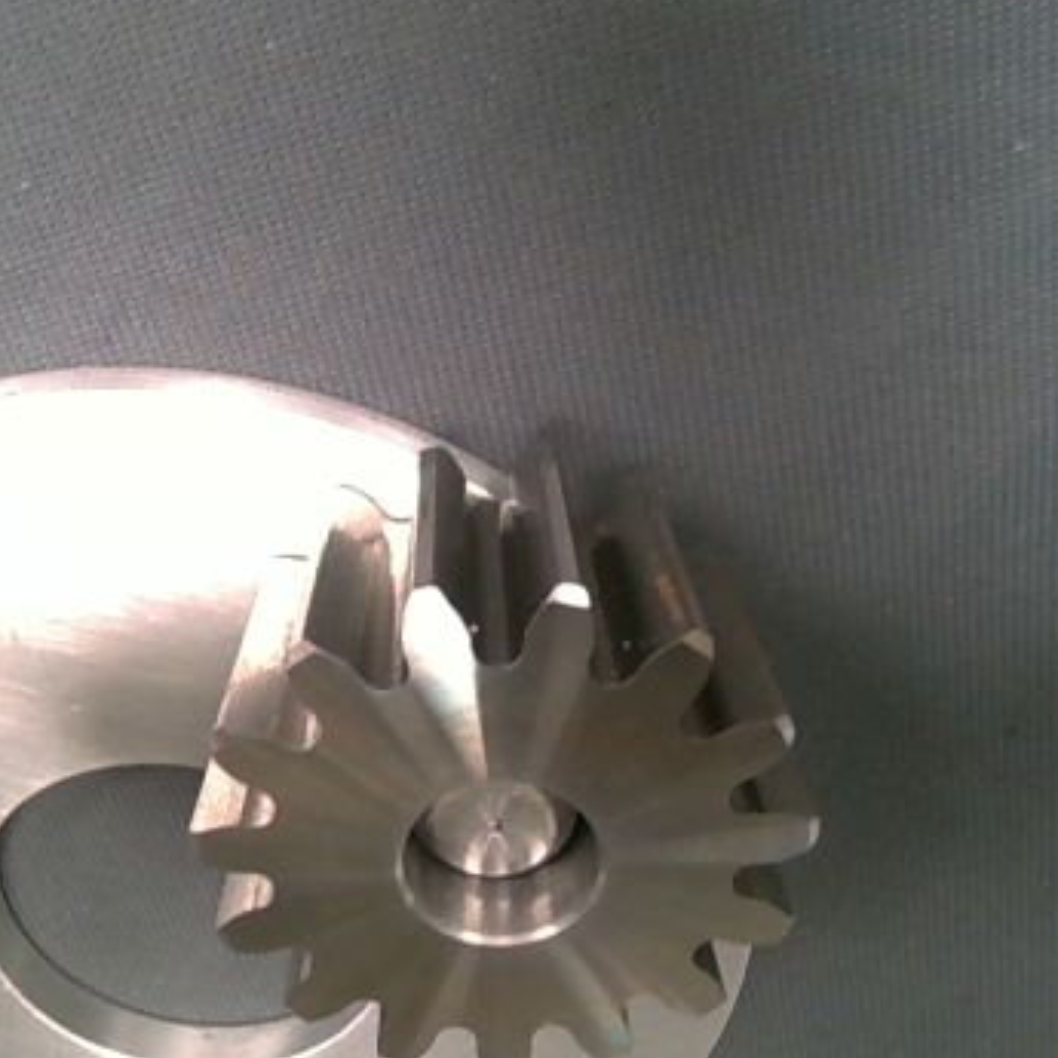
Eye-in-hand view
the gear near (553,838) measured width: 5 centimetres.
